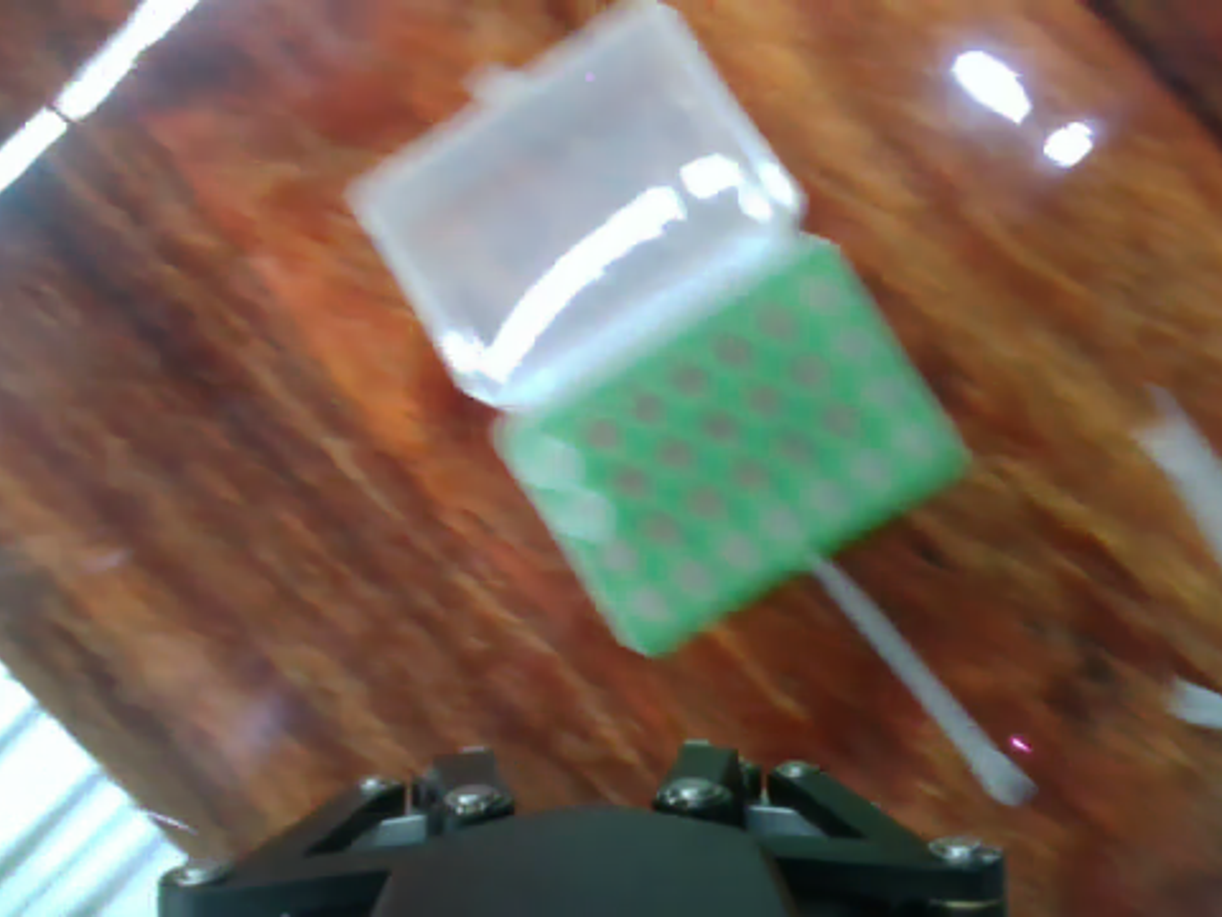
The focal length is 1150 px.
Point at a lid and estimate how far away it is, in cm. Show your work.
Position in the image: (599, 187)
Opposite edges: (418, 309), (732, 100)
Size in the image = sqrt((732 - 418)^2 + (309 - 100)^2) = 377 px
Actual size: about 16.1 cm
Depth = focal length * actual size / size in the image = 1150 * 16.1 / 377 = 49.1 cm
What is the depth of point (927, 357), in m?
0.498
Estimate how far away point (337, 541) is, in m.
0.508
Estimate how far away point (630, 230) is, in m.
0.491
